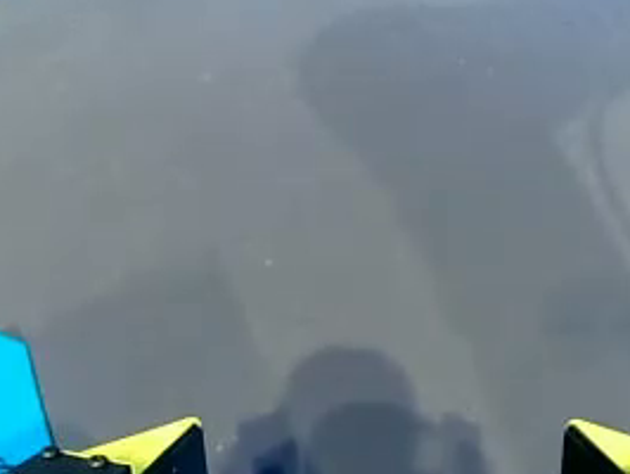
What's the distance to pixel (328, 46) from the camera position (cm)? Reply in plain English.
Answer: The depth at pixel (328, 46) is 34.8 centimeters.
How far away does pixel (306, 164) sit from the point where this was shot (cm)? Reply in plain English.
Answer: Pixel (306, 164) is at a depth of 31.1 centimeters.
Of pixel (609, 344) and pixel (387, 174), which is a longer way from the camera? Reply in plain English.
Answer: Measured from the camera, the farther of pixel (609, 344) and pixel (387, 174) is pixel (387, 174).
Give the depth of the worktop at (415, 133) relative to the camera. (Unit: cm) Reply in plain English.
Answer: The worktop at (415, 133) appears at a camera distance of 31.3 centimeters.
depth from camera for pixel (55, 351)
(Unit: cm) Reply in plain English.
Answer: Measured from the camera, pixel (55, 351) is 27.8 centimeters away.
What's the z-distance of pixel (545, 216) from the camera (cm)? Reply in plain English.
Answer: Pixel (545, 216) lies at roughly 28.3 centimeters from the camera.
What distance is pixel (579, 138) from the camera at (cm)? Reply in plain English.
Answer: The distance between the lens and pixel (579, 138) is 30.3 centimeters.
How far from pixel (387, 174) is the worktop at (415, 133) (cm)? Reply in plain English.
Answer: The real-world distance between the worktop at (415, 133) and pixel (387, 174) is approximately 3.6 centimeters.
